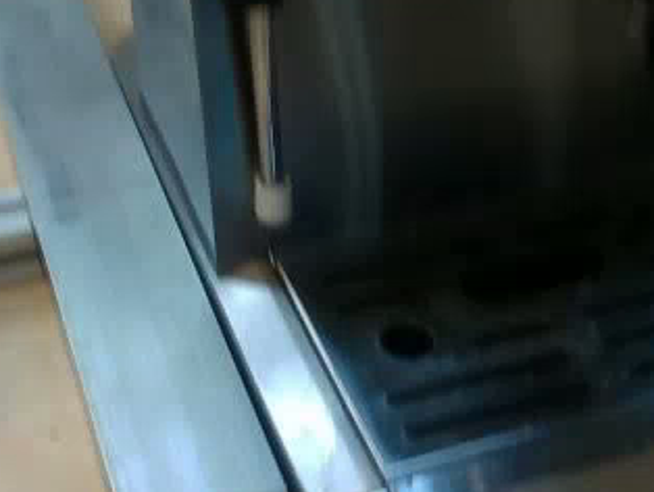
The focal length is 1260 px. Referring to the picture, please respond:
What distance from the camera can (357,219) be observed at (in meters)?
0.462

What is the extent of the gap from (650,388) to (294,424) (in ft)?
0.382

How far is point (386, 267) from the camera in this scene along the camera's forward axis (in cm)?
45.4

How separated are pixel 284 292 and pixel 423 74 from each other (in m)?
0.090

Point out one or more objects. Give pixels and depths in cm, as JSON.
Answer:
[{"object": "espresso machine", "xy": [559, 134], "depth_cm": 47.2}, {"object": "metal beam", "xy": [132, 363], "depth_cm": 42.7}, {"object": "drip tray", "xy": [600, 353], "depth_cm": 41.9}]

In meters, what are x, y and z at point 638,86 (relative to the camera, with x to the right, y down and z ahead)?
(0.115, -0.059, 0.472)

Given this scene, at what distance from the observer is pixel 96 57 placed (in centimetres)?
58.2

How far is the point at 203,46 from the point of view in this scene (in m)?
0.403

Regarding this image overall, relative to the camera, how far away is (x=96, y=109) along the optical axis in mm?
550

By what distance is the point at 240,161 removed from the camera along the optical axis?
1.422 ft

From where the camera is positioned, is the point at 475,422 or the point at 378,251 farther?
the point at 378,251

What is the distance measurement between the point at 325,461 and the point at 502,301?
94 mm

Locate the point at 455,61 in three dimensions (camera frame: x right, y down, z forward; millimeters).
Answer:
(43, -62, 434)

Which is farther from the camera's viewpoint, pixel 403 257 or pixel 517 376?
pixel 403 257

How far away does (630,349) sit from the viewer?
421 millimetres

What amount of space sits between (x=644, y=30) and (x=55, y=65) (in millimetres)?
325

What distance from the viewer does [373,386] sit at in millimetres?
408

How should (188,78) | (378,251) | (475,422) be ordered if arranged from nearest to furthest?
(475,422)
(188,78)
(378,251)
